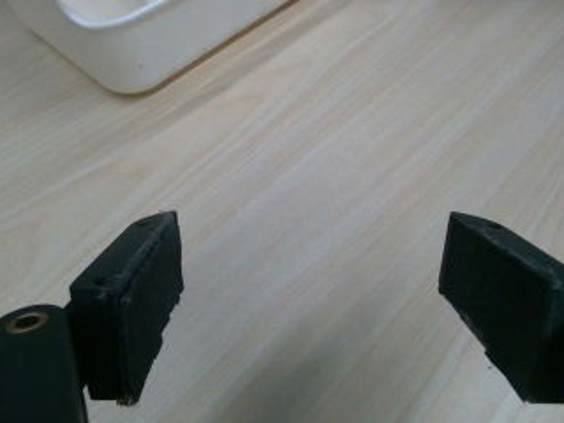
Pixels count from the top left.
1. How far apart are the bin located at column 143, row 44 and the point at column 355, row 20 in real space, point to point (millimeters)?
145 millimeters.
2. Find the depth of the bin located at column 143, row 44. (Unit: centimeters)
19.2 centimeters.
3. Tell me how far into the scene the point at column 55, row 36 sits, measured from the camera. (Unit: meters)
0.214 meters.
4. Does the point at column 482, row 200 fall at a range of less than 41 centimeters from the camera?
Yes.
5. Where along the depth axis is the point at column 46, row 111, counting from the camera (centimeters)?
21.8 centimeters.
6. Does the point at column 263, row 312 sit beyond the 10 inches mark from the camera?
No.
